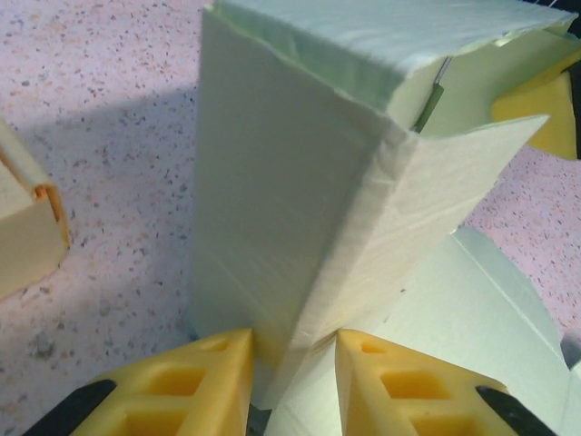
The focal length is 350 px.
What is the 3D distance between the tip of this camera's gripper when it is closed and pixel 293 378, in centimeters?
1.5

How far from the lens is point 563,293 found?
22.8 centimetres

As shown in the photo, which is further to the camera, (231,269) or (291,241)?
(231,269)

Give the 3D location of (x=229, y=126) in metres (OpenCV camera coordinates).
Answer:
(-0.012, -0.018, 0.070)

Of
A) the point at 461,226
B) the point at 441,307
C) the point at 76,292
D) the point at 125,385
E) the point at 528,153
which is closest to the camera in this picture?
the point at 125,385

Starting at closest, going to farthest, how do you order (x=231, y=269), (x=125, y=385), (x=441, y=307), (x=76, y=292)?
(x=125, y=385) → (x=231, y=269) → (x=76, y=292) → (x=441, y=307)

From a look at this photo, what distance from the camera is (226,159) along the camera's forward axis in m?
0.07

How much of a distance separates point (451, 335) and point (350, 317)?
0.12m

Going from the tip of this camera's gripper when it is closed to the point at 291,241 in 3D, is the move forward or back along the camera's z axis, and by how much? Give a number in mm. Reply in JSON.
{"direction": "back", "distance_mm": 24}

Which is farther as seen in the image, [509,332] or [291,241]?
[509,332]

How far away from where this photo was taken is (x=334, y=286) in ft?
0.23

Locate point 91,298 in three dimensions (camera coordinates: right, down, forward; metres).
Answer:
(-0.075, 0.030, 0.132)

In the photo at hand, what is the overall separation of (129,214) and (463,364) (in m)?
0.17

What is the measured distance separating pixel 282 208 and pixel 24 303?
112mm

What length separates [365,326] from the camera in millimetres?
119

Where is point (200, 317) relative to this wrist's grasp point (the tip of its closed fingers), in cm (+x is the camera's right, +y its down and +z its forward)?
(-3.3, 0.1, 3.0)

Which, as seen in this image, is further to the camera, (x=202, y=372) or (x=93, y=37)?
(x=93, y=37)

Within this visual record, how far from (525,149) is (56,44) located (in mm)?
351

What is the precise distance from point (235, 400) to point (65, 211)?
0.382 feet

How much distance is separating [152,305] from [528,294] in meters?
0.22

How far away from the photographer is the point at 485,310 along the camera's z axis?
0.649 feet

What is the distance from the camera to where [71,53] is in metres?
0.18

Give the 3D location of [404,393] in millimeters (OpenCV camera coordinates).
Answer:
(23, 36, 71)

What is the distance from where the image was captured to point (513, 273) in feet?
0.72

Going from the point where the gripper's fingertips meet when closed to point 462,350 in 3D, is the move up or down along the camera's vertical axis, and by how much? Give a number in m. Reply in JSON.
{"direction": "down", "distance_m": 0.033}

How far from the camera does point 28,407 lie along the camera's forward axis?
0.11 meters

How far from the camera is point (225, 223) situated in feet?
0.28
